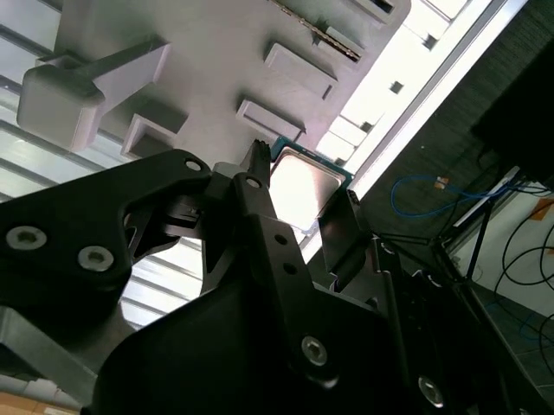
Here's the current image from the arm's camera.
distance from camera to the cpu @ (303, 183)?
A: 14.9 centimeters B: 26.2 centimeters
Answer:
A
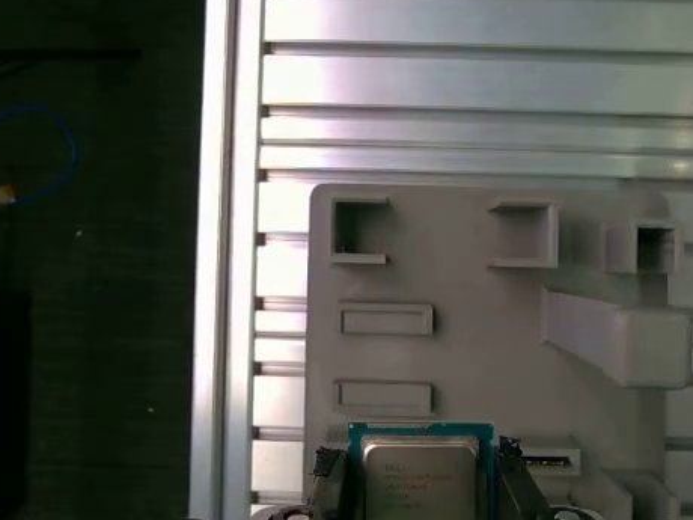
distance from camera to the grey fixture plate @ (476, 370)?
A: 35.7 centimeters B: 63.2 centimeters C: 111.9 centimeters D: 197.9 centimeters
Answer:
A
